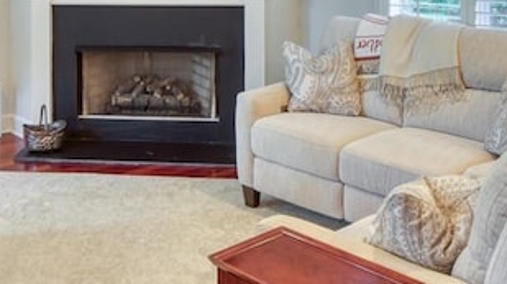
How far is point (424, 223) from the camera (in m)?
1.927
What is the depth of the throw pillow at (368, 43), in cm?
406.6
